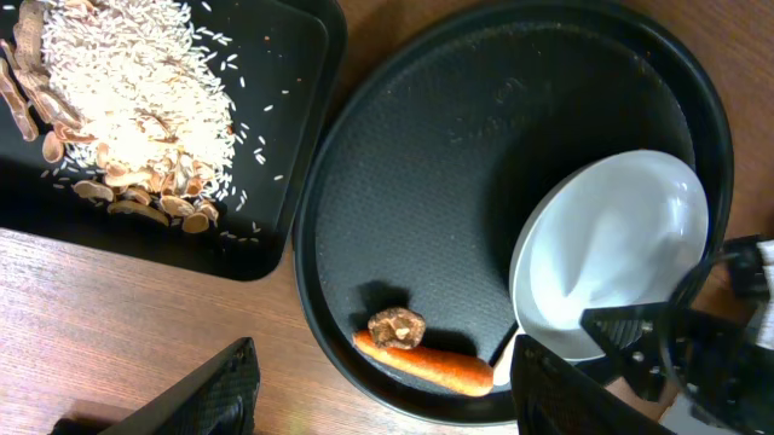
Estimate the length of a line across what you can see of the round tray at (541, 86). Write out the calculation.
Physical size: about 35.5 cm
Edge pixels: (322, 349), (681, 46)
Size in pixels = sqrt((681 - 322)^2 + (349 - 46)^2) = 470 px
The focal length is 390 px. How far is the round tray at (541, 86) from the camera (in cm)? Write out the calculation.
Depth = focal length * physical size / size in pixels = 390 * 35.5 / 470 = 29.5 cm
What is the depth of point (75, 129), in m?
0.245
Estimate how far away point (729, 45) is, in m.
0.308
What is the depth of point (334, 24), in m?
0.255
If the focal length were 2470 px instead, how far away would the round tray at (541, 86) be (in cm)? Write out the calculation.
Depth = focal length * physical size / size in pixels = 2470 * 35.5 / 470 = 186.6 cm
